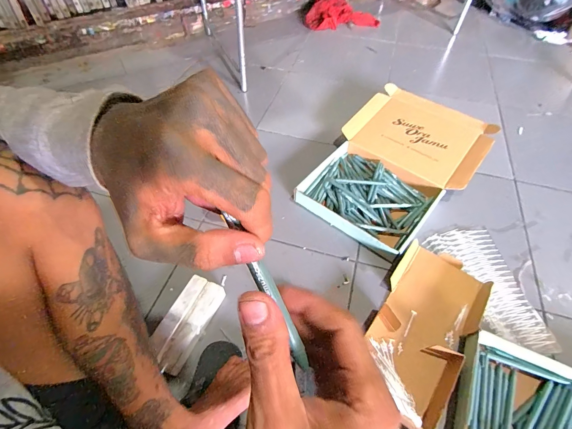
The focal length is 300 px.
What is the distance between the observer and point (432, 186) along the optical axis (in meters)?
0.78

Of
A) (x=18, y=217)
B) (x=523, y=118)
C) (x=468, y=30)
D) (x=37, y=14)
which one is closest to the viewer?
(x=18, y=217)

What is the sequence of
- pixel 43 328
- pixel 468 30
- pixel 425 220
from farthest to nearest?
pixel 468 30 > pixel 425 220 > pixel 43 328

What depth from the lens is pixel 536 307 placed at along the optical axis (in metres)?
0.63

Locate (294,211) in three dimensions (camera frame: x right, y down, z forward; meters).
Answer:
(0.022, -0.007, 0.786)

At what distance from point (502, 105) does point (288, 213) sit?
874 mm

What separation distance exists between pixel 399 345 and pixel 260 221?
56.1 cm

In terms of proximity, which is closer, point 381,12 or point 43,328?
point 43,328

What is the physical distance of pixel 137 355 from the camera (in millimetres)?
361

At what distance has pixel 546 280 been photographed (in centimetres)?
67.3

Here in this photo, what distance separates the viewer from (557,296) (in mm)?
650

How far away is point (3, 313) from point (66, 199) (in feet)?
0.36

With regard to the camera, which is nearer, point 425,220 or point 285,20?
point 425,220

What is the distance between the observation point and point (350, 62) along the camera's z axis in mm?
1244

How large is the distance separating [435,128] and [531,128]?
0.38m

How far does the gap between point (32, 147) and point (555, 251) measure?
973mm

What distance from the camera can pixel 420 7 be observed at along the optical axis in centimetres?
148.4

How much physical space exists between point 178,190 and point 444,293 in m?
0.68

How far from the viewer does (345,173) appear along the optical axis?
2.748ft

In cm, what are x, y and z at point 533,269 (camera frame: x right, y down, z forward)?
(57.2, 12.6, 68.9)

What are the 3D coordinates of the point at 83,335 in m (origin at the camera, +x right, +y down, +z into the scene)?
(-0.205, 0.123, 0.302)

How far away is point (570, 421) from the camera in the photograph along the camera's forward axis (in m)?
0.50
